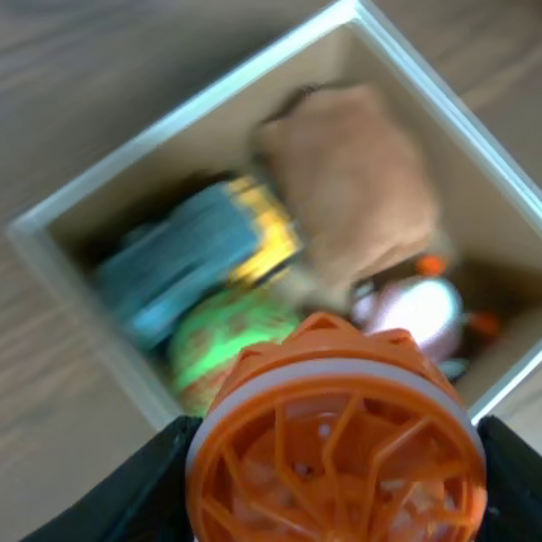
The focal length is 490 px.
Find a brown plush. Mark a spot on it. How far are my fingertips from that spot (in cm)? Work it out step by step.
Where the fingertips would meet: at (323, 444), depth: about 9.5 cm
Brown plush: at (341, 151), depth: about 23.6 cm
Ahead = object depth - fingertip depth = 23.6 - 9.5 = 14.1 cm
Right of the fingertips: about 0.7 cm
Down from the fingertips: about -9.2 cm
Total distance = sqrt(ahead^2 + right^2 + down^2) = sqrt(14.1^2 + 0.7^2 + (-9.2)^2) = 16.9 cm
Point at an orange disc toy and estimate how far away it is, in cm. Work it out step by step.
Location: (336, 456)
Opposite edges: (199, 427), (473, 427)
Apparent span = 473 - 199 = 274 px
Actual span: about 4.3 cm
Depth = focal length * actual span / apparent span = 490 * 4.3 / 274 = 7.7 cm
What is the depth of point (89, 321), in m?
0.200
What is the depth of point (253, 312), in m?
0.236
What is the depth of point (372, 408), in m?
0.075
